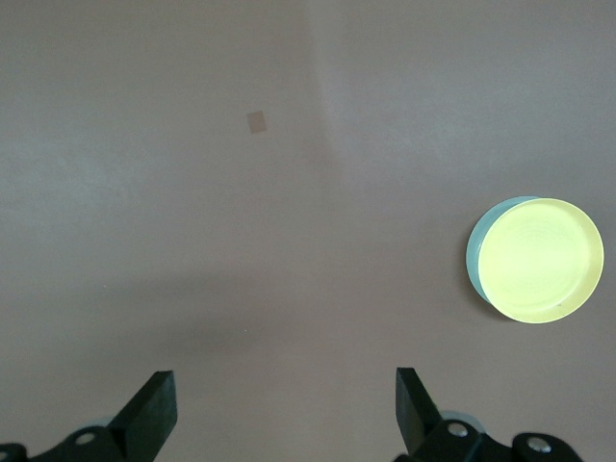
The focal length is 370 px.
How far is the point at (110, 185) to the yellow plate at (540, 260)? Approximately 25.8 in.
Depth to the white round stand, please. This photo doesn't show any white round stand.
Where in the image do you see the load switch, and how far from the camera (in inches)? The camera can't see the load switch from here.
